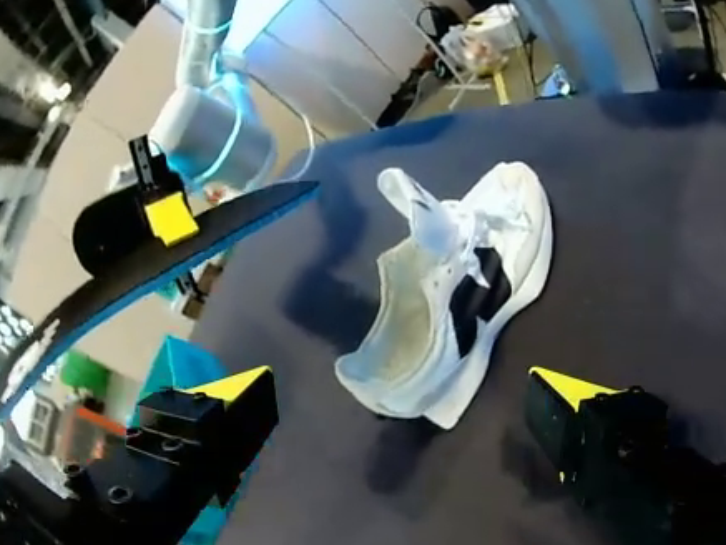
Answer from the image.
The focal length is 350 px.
<question>How far is the point at [384, 85] from me, looking through this camera?</question>
<answer>About 2.438m</answer>
<question>The point at [382, 153] and the point at [361, 80]: which one is nearer to the camera?</question>
<answer>The point at [382, 153]</answer>
<question>ok so the point at [354, 444] and the point at [442, 180], which one is further away from the camera in this shot</question>
<answer>The point at [442, 180]</answer>
<question>Tell me the distance from the viewpoint to the point at [331, 112].</question>
<answer>About 2.318m</answer>
<question>Estimate how far from the lens the point at [334, 281] is.</question>
<answer>About 0.577m</answer>
